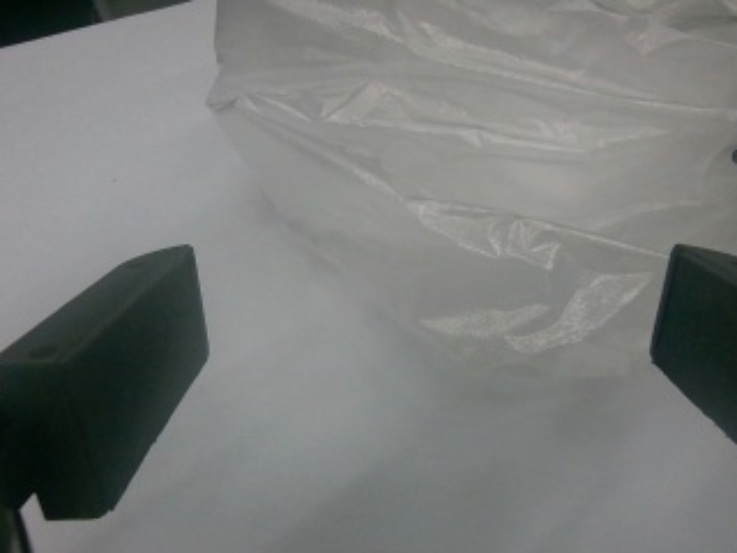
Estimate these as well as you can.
### How far is pixel 116,49 from where the picture was taken? A rough figure will do.
0.34 meters

### How far is pixel 646,461 from where the picture was taken? A rough figure will do.
0.13 meters

### How far is pixel 378,192 from where the picture was taken? A rough figure will do.
0.13 meters

